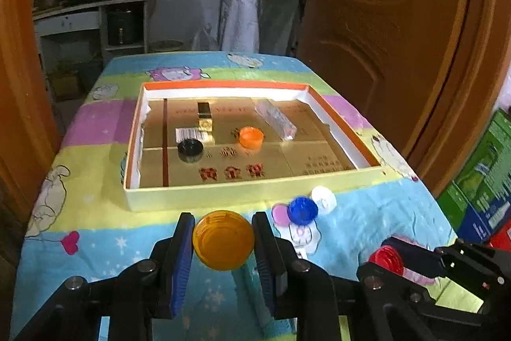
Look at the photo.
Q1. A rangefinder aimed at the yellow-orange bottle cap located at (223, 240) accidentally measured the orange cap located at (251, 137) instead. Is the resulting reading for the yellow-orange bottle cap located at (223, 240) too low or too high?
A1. too high

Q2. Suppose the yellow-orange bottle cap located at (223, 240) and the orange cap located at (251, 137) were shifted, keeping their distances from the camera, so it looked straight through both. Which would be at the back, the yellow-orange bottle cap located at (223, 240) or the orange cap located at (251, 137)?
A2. the orange cap

